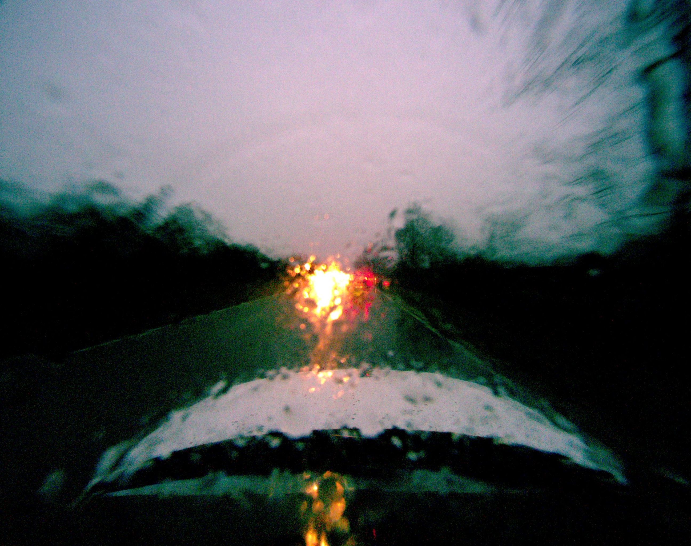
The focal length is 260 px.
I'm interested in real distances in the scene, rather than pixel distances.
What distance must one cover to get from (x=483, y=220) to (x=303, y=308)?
9.58 meters

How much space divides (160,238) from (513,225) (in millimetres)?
18360

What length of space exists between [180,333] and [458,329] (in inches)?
290

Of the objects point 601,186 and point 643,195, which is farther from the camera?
point 601,186

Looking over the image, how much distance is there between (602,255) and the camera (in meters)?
5.97

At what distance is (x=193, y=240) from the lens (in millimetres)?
17450

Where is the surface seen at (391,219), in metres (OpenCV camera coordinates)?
(4.23, -5.28, 26.52)

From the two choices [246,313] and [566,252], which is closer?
[566,252]

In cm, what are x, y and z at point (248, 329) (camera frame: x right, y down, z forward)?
(-285, 160, 723)

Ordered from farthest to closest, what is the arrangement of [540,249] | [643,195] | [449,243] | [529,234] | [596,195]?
1. [449,243]
2. [529,234]
3. [540,249]
4. [596,195]
5. [643,195]

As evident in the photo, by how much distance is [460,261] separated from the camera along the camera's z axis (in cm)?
1364

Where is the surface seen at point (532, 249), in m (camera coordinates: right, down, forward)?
(6.54, -0.78, 9.31)

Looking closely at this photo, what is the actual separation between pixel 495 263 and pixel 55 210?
714 inches

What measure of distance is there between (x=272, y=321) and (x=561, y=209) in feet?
32.5

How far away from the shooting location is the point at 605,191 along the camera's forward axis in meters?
6.70

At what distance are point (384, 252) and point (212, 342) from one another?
4584 centimetres

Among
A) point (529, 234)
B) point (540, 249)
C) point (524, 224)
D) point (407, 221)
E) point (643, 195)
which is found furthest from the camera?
point (407, 221)

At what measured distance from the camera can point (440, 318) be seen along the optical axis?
28.5 ft

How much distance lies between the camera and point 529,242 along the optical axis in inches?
431

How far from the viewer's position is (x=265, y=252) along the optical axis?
33116 mm

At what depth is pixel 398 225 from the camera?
2623 centimetres

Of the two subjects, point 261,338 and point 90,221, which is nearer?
point 261,338

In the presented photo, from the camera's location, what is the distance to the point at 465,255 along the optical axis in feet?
47.2
